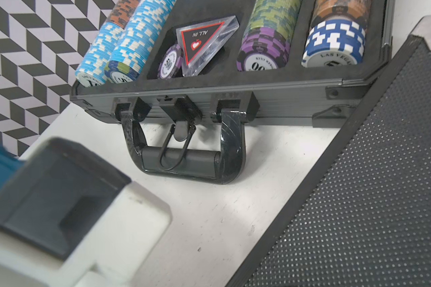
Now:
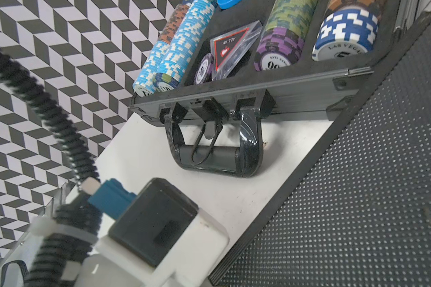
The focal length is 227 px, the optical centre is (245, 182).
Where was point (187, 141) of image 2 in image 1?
[149, 142]
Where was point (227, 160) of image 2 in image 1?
[204, 166]
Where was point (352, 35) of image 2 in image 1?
[346, 46]
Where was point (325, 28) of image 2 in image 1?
[317, 35]
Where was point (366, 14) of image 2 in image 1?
[357, 27]
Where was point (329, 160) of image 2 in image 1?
[343, 174]
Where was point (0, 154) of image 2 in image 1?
out of view
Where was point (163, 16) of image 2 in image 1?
out of view
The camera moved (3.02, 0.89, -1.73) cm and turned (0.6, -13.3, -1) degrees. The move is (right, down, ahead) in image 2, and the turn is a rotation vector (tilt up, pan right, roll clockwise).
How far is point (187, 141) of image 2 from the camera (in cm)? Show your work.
Same point in image 1: (149, 142)
Lens distortion: small
Without the rotation = (149, 142) rotated by (-0.6, 13.3, 1) degrees = (207, 146)
Parallax in x = 207 - 187 = 20 px
Pixels from centre = 207 - 245 = -38 px
Depth = (focal length × move right - pixels from centre × move ahead) / parallax = (227 × 3.02 - (-38) × (-1.73)) / 20 = (685.54 - 65.74) / 20 = 619.8 / 20 = 31.0 cm
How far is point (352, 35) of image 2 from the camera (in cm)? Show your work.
Same point in image 1: (346, 46)
Lens distortion: small, but non-square pixels can throw off triangulation
Depth by eye ≈ 14.7 cm
